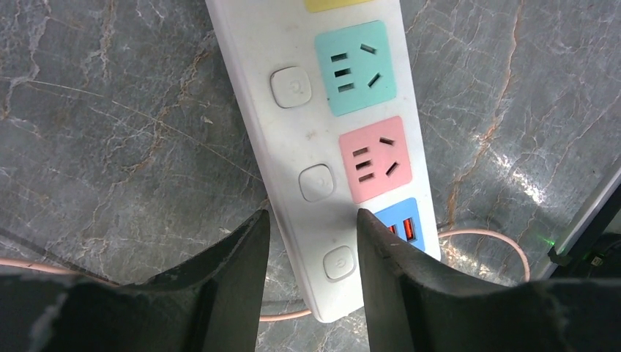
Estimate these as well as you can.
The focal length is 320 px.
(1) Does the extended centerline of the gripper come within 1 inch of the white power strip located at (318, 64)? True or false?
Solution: False
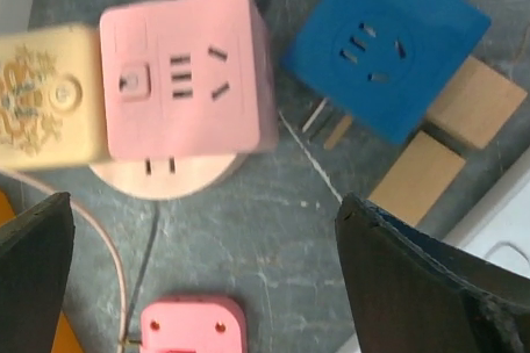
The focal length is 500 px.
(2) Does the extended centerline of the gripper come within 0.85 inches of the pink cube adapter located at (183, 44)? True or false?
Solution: True
